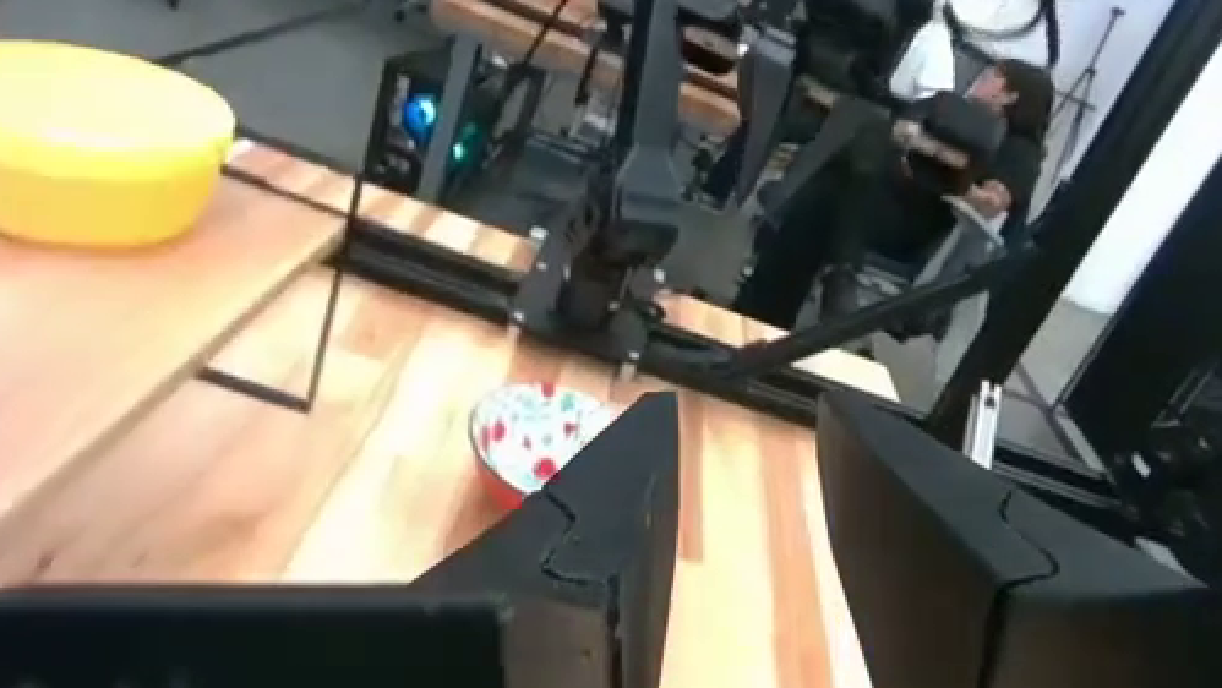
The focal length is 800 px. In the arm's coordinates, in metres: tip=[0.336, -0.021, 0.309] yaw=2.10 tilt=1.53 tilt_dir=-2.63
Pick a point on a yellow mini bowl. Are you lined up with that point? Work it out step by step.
Yellow mini bowl: at (82, 135)
Where the gripper would land if it went straight down: below the picture
Gap right in the picture ≈ -0.253 m
Gap up in the picture ≈ 0.239 m
Picture right, in the arm's axes = (cos(yaw), sin(yaw)) = (cos(2.10), sin(2.10)) = (-0.505, 0.863)
Picture up, in the arm's axes = (-sin(yaw), cos(yaw)) = (-0.863, -0.505)
Move = gap right * picture right + gap up * picture up = -0.253 * (-0.505, 0.863) + 0.239 * (-0.863, -0.505) = (-0.078, -0.339) m
Target = tip + move = (0.336, -0.021) + (-0.078, -0.339) = (0.258, -0.360) m
Distance to move = sqrt((-0.078)^2 + (-0.339)^2) = 0.348 m
Lined up (within 0.02 m)? 0.348 >= 0.02, so no
